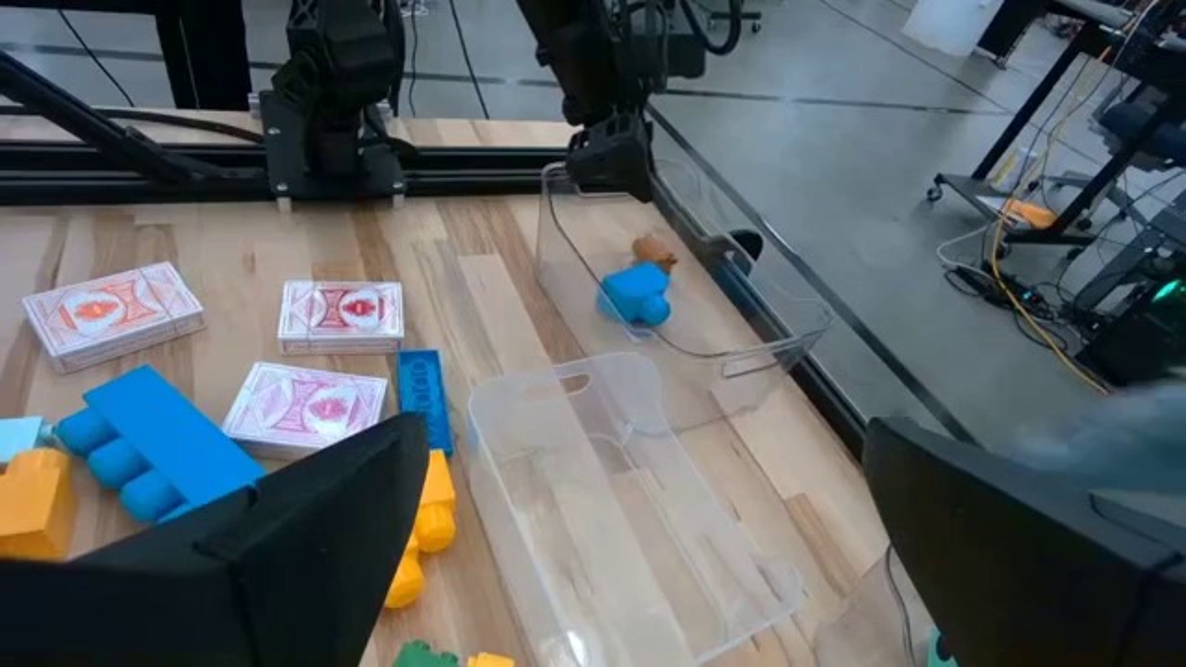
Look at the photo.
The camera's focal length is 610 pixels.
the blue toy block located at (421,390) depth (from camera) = 45.0 cm.
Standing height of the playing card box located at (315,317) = 1.8 cm.
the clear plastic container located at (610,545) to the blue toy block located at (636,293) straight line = 23.8 cm.
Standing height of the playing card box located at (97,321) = 2.3 cm.
